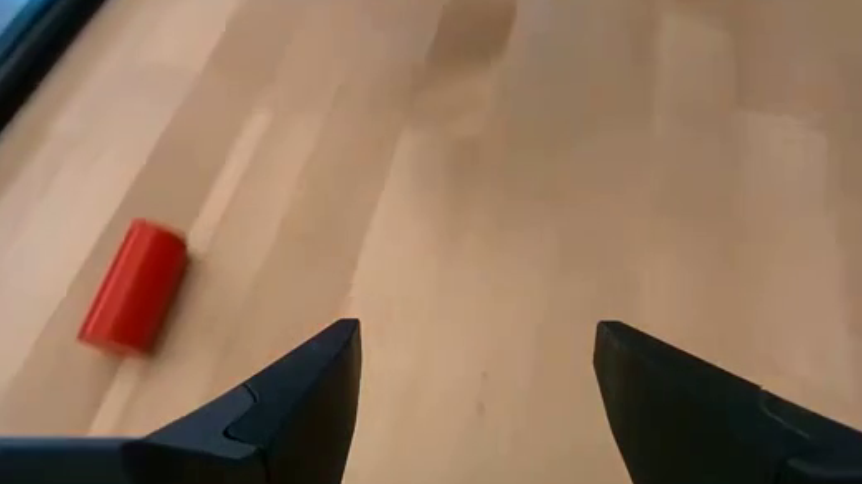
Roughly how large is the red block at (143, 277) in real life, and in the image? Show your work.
Real span ≈ 6.0 cm
Edges: (110, 350), (166, 230)
Span in pixels = √((166 - 110)² + (350 - 230)²) = 132 px
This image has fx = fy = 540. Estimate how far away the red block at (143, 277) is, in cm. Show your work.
Distance from the camera = focal length · real span / span in pixels = 540 · 6.0 / 132 = 24.5 cm
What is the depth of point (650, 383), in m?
0.084
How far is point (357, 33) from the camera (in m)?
0.350
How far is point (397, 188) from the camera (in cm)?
29.1
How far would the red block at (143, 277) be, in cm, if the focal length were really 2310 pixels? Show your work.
Distance from the camera = focal length · real span / span in pixels = 2310 · 6.0 / 132 = 105.0 cm
